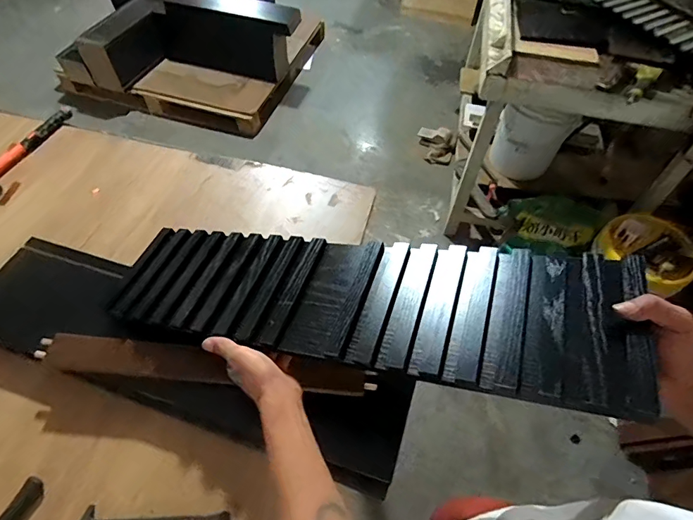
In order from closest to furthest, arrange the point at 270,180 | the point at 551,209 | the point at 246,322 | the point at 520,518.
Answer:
the point at 520,518, the point at 246,322, the point at 270,180, the point at 551,209

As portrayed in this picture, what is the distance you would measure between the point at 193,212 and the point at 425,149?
5.818 ft

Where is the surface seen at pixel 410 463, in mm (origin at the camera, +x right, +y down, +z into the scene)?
(219, 690, 1460)

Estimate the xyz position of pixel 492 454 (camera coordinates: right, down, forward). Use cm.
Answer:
(48.9, 65.2, 143.9)

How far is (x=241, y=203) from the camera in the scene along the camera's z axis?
87.0cm

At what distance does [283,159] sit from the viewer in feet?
7.89

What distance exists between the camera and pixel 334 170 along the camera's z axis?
2348 millimetres

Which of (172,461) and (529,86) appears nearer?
(172,461)

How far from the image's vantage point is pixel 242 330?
0.56 meters

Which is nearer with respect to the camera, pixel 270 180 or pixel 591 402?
pixel 591 402

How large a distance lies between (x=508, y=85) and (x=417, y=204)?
0.83 m

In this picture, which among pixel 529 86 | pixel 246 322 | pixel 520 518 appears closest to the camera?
pixel 520 518

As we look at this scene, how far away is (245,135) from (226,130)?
0.363 ft

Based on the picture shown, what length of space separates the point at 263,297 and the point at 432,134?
6.756 feet

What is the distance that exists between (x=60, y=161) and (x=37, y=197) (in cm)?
9.9

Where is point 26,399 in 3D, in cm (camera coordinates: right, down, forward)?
(-47.2, 20.6, 63.3)

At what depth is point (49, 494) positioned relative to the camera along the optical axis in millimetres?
563

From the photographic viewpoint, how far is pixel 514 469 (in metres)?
1.43

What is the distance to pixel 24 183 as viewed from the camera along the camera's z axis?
2.917 feet

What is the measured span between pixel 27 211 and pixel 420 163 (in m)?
1.86

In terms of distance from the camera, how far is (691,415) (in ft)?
1.30

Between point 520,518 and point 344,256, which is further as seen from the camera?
point 344,256

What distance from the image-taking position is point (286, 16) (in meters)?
2.26
